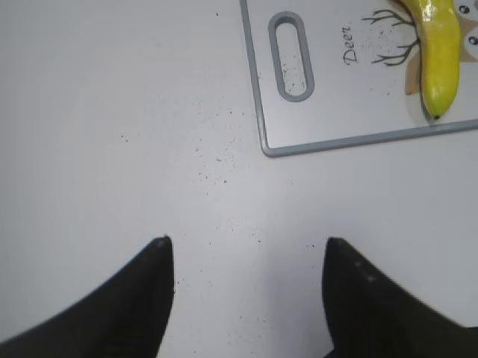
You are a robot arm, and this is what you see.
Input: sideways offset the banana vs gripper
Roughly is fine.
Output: 19 cm right
